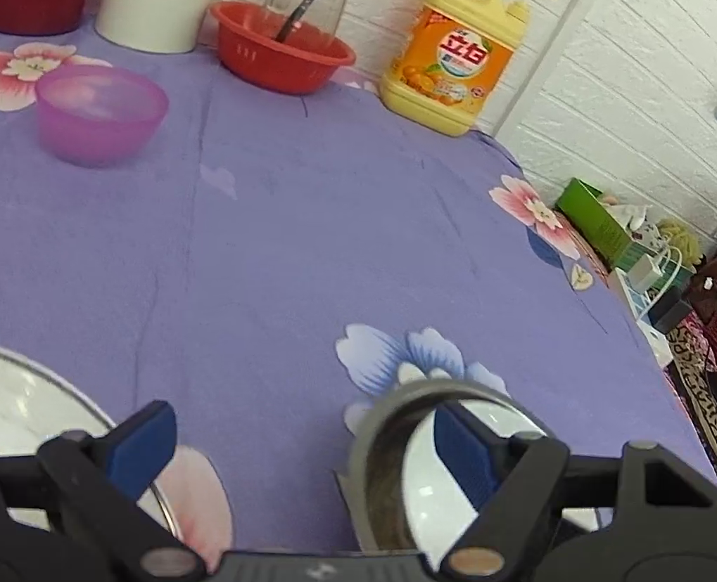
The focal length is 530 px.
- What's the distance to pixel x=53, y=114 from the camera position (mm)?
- About 283 millimetres.
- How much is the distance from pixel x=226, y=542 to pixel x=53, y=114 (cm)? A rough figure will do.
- About 27 centimetres.
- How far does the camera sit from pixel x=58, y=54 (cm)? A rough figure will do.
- About 42 centimetres.
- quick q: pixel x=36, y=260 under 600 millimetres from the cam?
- Yes.
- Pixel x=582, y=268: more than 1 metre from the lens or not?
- No.
